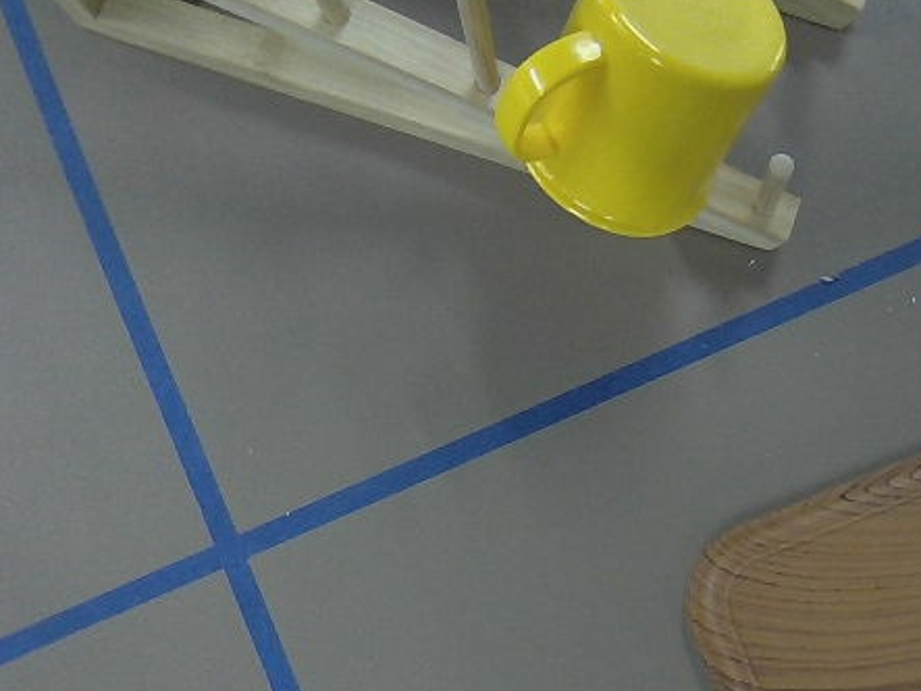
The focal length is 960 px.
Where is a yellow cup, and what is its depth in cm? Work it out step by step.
Pixel: (620, 117)
Opposite edges: (560, 37), (736, 135)
Apparent size = √((736 − 560)² + (135 − 37)²) = 201 px
Actual size ≈ 6.3 cm
Distance = focal length × actual size ÷ apparent size = 960 × 6.3 ÷ 201 = 30.1 cm
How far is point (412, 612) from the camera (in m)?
0.377
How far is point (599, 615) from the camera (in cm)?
37.6
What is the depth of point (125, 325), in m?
0.388
